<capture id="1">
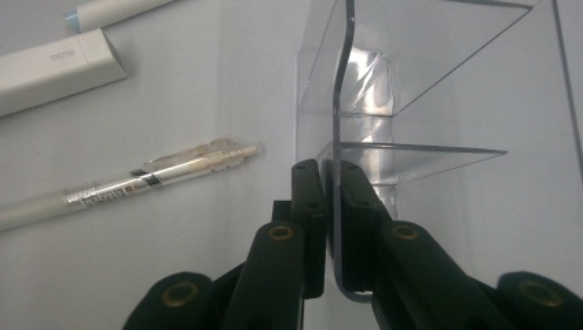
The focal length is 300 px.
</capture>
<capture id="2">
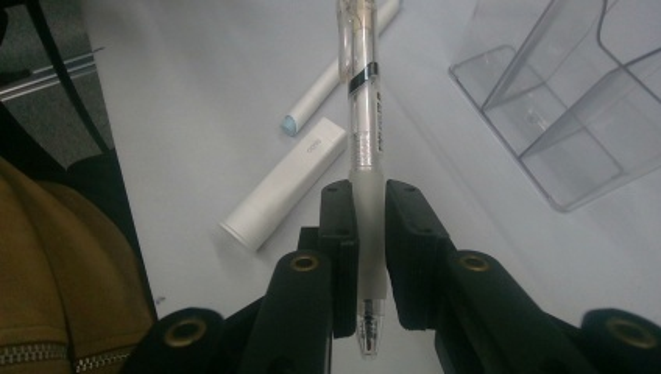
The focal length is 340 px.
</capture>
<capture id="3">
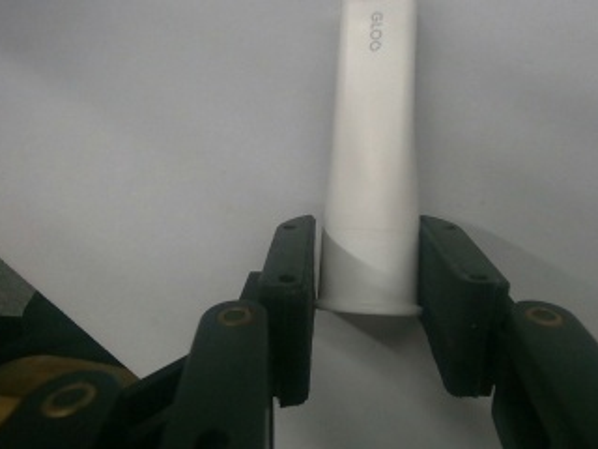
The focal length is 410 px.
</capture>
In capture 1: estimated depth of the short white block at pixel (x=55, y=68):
14.1 centimeters
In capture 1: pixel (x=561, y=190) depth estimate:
19.1 centimeters
